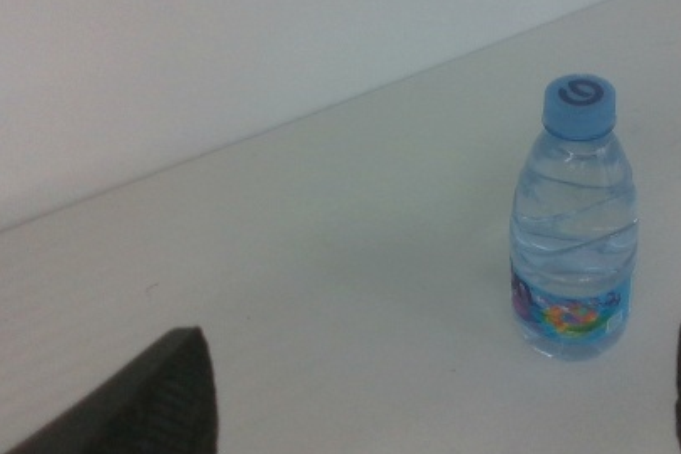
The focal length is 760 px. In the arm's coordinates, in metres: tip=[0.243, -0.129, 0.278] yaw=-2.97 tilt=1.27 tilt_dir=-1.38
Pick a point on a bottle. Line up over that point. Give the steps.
Bottle: at (572, 221)
Spot straight below the gripper: below the image
Offset right in the image ≈ 0.052 m
Offset up in the image ≈ 0.183 m
Image right, in the arm's axes = (cos(yaw), sin(yaw)) = (cos(-2.97), sin(-2.97)) = (-0.985, -0.171)
Image up, in the arm's axes = (-sin(yaw), cos(yaw)) = (0.171, -0.985)
Move = offset right × image right + offset up × image up = 0.052 × (-0.985, -0.171) + 0.183 × (0.171, -0.985) = (-0.020, -0.189) m
New position = tip + move = (0.243, -0.129) + (-0.020, -0.189) = (0.223, -0.318) m
Length of the move = √((-0.020)² + (-0.189)²) = 0.190 m
Already lined up (within 0.02 m)? 0.190 ≥ 0.02, so no
